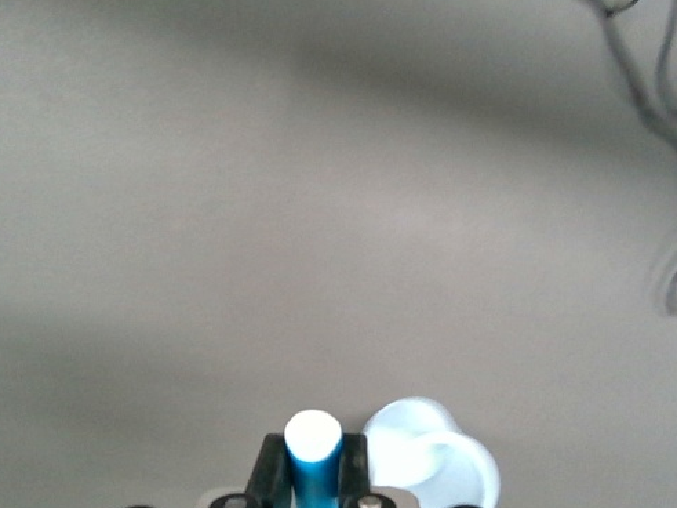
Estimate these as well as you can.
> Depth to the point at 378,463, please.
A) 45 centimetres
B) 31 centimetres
A
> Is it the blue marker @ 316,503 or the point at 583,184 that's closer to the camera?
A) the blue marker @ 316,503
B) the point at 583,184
A
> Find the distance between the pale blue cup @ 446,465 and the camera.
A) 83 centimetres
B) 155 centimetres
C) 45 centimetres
C
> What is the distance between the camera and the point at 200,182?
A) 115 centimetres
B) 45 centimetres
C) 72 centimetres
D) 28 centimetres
B
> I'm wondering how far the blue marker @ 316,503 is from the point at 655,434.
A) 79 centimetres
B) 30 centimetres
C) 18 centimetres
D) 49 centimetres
D
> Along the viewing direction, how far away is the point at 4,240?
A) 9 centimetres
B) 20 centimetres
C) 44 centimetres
C
